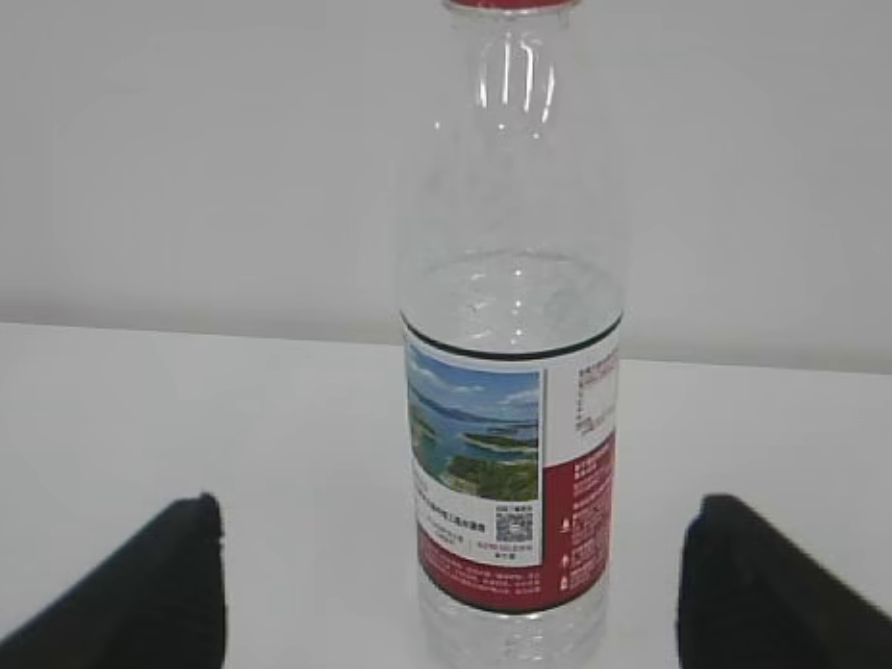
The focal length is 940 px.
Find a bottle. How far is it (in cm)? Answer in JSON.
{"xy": [512, 220], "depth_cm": 23.6}
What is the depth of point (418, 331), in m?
0.252
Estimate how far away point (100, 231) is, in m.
0.512
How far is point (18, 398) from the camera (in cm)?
46.5
